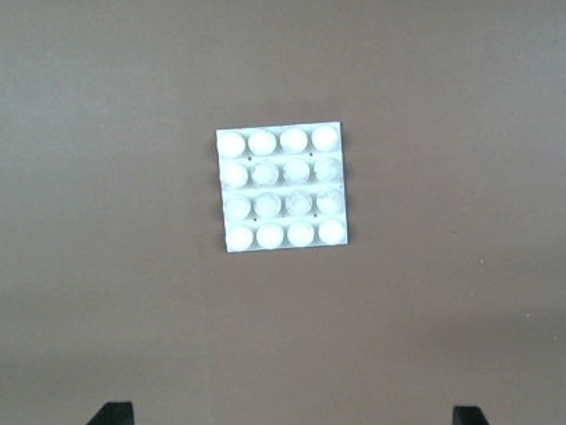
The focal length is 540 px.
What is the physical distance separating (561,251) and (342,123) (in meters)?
0.274

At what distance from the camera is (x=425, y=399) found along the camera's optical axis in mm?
584

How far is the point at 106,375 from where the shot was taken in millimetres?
608

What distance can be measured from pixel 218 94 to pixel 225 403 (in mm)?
336

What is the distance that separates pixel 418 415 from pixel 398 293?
0.143 metres

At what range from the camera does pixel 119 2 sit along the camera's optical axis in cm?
56.4

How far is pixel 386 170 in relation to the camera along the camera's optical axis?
56.3 centimetres

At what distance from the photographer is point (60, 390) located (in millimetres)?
613

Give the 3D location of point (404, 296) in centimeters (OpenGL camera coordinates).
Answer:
(13.2, -9.1, -57.4)

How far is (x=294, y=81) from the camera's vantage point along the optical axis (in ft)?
1.838

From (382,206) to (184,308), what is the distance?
24.0 centimetres

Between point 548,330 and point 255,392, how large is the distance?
0.330 metres

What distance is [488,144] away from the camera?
1.806ft

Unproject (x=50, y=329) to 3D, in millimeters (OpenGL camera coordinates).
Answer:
(-250, -127, -606)

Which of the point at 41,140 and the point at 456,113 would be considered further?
the point at 41,140

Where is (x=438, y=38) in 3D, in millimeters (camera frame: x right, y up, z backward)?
(160, 179, -543)

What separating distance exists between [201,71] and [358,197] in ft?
0.682

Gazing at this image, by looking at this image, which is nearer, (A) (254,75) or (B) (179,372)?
(A) (254,75)

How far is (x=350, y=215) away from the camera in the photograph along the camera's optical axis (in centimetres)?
57.1

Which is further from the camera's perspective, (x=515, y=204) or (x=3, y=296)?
(x=3, y=296)

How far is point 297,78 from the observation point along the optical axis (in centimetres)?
56.0
